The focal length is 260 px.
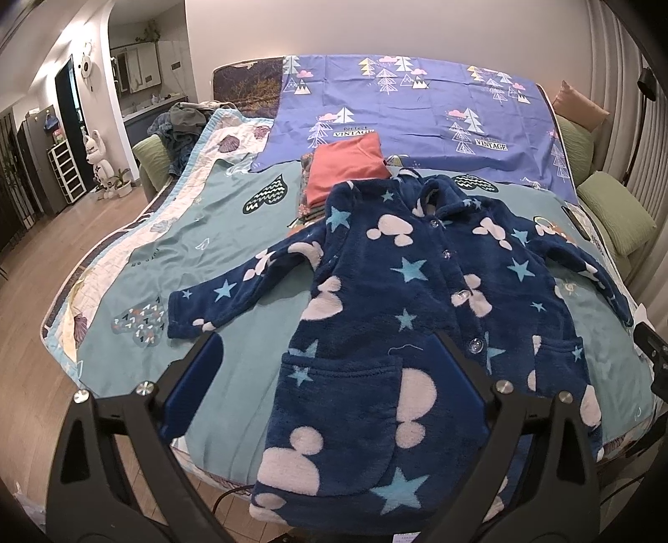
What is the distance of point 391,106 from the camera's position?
95.6 centimetres

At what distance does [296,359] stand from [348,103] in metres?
1.143

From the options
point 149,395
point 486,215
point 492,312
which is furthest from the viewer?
point 486,215

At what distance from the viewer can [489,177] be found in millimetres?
759

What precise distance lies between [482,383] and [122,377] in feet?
1.769

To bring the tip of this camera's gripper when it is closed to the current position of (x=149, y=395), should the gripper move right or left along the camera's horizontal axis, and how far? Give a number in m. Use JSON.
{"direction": "left", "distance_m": 0.058}

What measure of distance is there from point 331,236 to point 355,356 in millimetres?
192

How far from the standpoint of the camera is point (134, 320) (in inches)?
17.10

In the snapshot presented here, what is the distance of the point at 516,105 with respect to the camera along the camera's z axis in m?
0.819

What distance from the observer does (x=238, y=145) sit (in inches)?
38.77

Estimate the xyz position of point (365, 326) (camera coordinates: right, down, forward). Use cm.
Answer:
(4.6, 6.9, 26.9)

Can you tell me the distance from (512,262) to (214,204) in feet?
2.604

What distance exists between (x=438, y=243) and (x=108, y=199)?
327.9 cm

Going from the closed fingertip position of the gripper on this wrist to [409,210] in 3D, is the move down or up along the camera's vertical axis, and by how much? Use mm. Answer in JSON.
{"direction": "up", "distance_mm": 128}

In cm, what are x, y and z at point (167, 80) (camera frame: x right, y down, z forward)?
(-206.0, -241.6, 227.7)

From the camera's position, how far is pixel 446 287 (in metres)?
0.297

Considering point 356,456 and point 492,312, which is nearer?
point 356,456

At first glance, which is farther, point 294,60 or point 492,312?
point 294,60

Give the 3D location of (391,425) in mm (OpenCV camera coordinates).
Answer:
(63, 148, 194)

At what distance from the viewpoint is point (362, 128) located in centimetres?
92.8

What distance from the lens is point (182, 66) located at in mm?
2128

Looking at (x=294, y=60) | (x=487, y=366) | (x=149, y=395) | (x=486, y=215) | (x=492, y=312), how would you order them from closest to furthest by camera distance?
1. (x=149, y=395)
2. (x=487, y=366)
3. (x=492, y=312)
4. (x=486, y=215)
5. (x=294, y=60)

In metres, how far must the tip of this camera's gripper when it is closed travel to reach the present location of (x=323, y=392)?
0.129

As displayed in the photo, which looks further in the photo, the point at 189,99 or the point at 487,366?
the point at 189,99

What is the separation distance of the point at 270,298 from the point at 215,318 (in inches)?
4.31

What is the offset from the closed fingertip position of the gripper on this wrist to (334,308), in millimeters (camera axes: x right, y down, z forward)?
(13, 18, 165)

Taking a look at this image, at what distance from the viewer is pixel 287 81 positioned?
1067mm
